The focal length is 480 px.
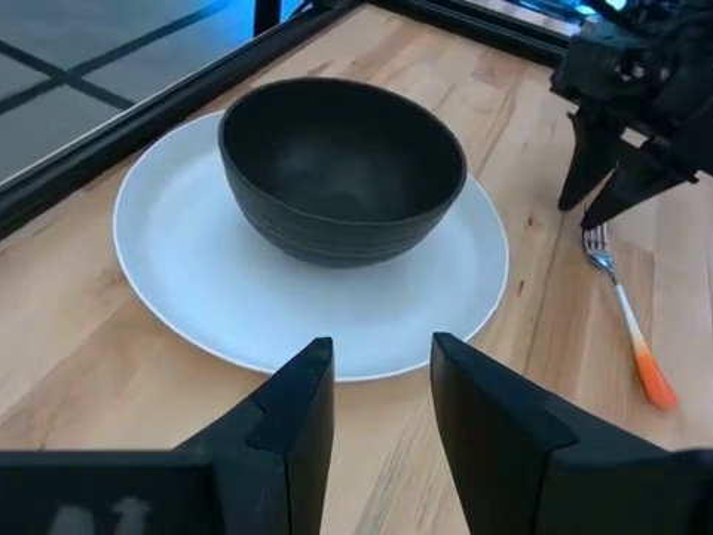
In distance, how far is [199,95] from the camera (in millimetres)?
404

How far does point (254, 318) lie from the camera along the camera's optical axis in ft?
0.91

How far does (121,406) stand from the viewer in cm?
23.1

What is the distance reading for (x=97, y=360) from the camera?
0.24m

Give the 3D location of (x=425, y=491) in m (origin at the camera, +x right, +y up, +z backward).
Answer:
(0.034, -0.110, -0.236)

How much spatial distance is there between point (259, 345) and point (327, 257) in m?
0.06

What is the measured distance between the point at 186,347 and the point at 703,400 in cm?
31.7

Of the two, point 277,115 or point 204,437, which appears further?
point 277,115

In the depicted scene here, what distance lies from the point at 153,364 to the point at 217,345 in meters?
0.04

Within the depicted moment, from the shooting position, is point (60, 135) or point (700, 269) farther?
point (60, 135)

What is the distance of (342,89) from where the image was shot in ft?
1.06

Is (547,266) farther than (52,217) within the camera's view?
Yes

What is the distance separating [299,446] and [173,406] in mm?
199

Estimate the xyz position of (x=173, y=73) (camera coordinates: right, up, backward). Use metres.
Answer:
(-0.744, 0.784, -1.915)

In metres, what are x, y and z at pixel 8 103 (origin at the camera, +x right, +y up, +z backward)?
(-1.204, 0.568, -1.601)

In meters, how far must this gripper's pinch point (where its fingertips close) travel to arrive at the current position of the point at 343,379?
0.14

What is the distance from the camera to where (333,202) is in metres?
0.34

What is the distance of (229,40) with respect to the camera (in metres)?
2.18

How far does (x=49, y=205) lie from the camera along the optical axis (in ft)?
1.00

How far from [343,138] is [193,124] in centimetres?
11.7

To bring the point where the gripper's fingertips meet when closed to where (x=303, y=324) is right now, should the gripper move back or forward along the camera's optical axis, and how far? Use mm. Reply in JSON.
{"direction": "forward", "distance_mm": 171}

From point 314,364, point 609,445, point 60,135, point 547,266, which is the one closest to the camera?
point 609,445

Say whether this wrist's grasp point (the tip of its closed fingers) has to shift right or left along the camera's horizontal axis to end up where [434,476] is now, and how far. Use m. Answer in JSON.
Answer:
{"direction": "right", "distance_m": 0.033}

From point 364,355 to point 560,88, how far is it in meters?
0.25

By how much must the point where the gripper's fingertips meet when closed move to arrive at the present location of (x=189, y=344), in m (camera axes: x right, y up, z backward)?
(-0.098, -0.022, -0.151)

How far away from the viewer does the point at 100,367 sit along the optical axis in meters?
0.24

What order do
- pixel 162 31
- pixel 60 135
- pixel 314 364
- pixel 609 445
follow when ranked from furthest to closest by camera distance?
pixel 162 31 > pixel 60 135 > pixel 314 364 > pixel 609 445
